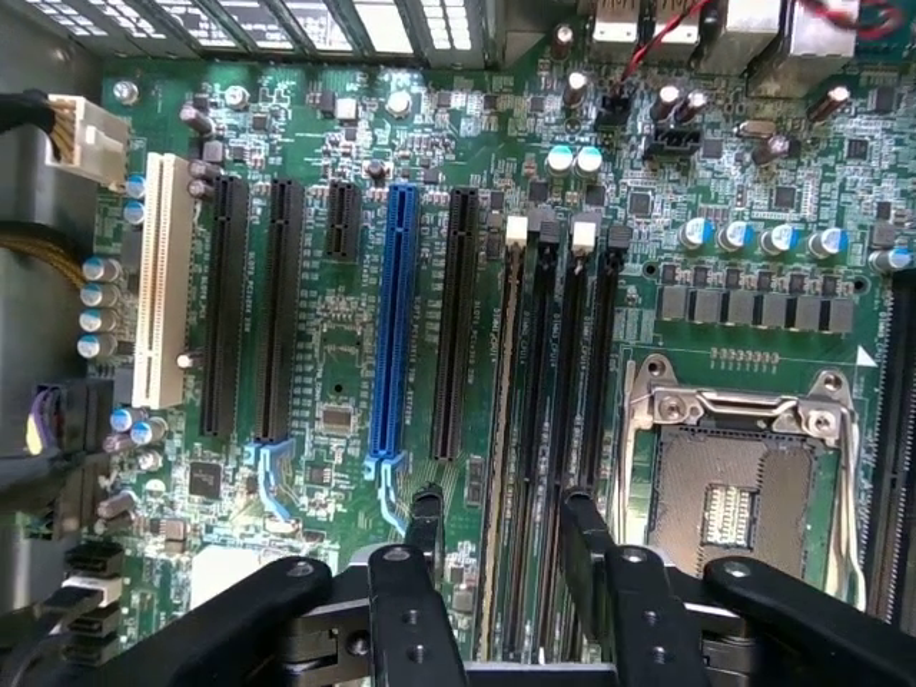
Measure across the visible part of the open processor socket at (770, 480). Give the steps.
Physical size: about 7.5 cm
Endpoints: (617, 467), (855, 488)
Size in the image = sqrt((855 - 617)^2 + (488 - 467)^2) = 239 px
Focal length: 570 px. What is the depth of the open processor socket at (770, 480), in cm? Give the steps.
Distance from the camera = focal length * physical size / size in the image = 570 * 7.5 / 239 = 17.9 cm
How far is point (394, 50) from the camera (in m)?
0.18
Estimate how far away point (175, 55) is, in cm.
19.6
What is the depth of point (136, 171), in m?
0.20
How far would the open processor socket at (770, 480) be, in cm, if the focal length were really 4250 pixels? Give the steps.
Distance from the camera = focal length * physical size / size in the image = 4250 * 7.5 / 239 = 133.4 cm
